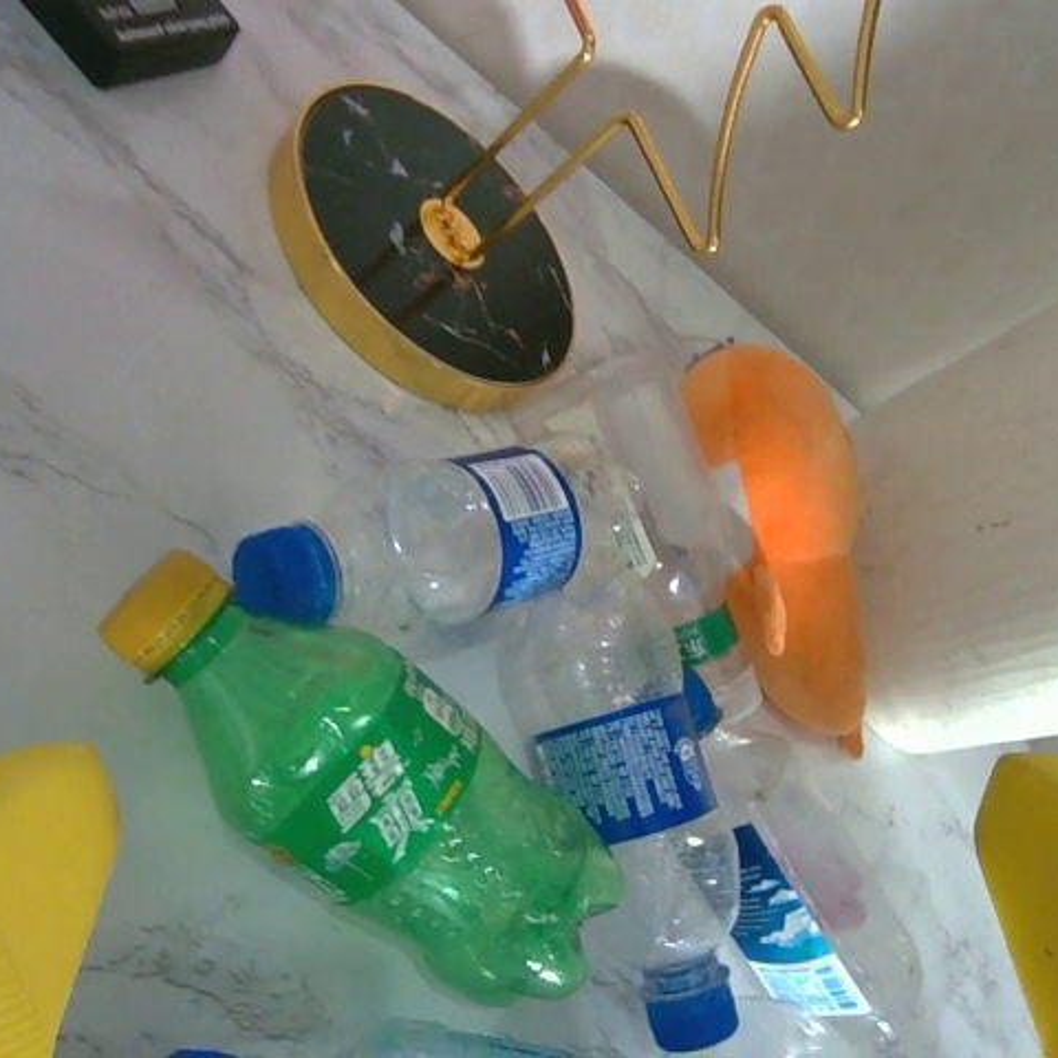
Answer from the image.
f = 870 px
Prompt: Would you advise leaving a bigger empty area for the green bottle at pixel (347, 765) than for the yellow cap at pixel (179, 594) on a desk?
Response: yes

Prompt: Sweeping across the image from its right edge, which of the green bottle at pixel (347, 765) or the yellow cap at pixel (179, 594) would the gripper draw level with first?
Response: the green bottle

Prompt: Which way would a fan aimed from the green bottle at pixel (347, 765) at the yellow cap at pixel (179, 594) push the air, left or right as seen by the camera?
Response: left

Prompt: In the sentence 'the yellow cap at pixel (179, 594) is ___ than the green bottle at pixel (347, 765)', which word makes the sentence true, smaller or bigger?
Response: smaller

